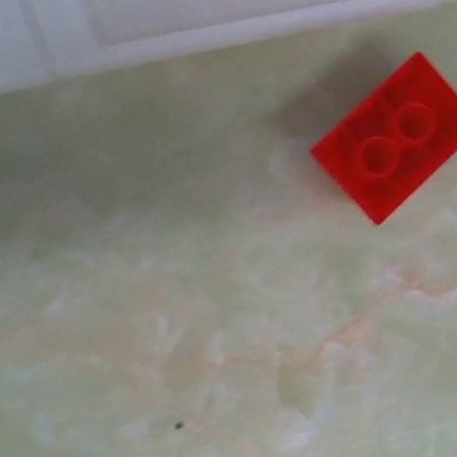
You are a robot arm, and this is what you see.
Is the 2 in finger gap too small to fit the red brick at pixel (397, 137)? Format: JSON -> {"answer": false}
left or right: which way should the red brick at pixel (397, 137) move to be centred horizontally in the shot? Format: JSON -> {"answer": "left"}
